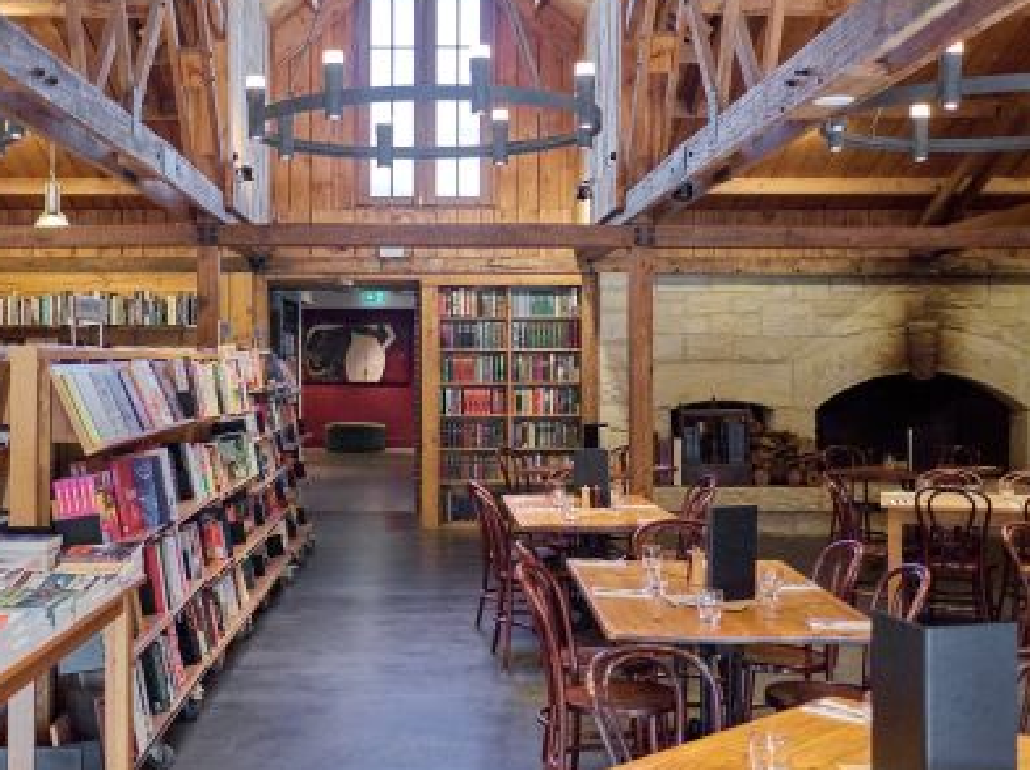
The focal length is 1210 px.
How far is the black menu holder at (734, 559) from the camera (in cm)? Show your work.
Edges: (732, 504), (732, 602)
Real span ≈ 38.2 cm
Span in pixels = 602 - 504 = 98 px
Depth = focal length · real span / span in pixels = 1210 · 38.2 / 98 = 471.7 cm
